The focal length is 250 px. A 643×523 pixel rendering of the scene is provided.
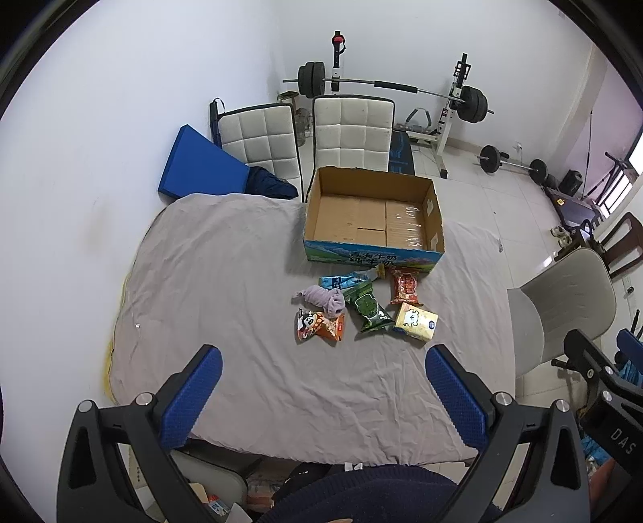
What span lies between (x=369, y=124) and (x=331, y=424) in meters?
1.15

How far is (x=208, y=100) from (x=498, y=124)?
2.40m

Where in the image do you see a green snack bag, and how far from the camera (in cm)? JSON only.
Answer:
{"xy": [367, 307], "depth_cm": 51.1}

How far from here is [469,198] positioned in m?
1.65

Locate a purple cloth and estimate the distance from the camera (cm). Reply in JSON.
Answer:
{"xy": [323, 300], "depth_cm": 52.1}

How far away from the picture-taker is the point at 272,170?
1116 mm

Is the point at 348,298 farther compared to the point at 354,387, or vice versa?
the point at 348,298

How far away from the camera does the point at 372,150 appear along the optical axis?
1.09 metres

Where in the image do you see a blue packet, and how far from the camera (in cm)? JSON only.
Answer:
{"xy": [341, 281], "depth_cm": 56.3}

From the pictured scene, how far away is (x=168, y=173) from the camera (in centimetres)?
65.9

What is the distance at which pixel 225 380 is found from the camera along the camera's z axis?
1.522 feet

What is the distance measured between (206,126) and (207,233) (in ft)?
1.90

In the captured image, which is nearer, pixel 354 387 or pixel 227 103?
pixel 354 387

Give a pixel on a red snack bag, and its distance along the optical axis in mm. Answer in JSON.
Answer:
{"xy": [406, 288], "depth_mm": 546}

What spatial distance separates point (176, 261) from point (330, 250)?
429 millimetres

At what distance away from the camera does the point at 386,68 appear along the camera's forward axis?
1.40 m

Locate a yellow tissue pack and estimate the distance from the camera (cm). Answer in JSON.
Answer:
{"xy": [416, 322], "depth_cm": 48.8}

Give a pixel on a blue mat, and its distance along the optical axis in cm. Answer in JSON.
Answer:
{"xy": [201, 165], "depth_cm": 78.8}

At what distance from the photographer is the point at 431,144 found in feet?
6.38

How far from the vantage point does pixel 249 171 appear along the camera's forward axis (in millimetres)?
1042

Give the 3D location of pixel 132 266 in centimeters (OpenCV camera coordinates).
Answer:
(-58.8, -1.7, 59.0)

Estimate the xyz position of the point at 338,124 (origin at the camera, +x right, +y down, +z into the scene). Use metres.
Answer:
(0.070, -0.680, 0.993)
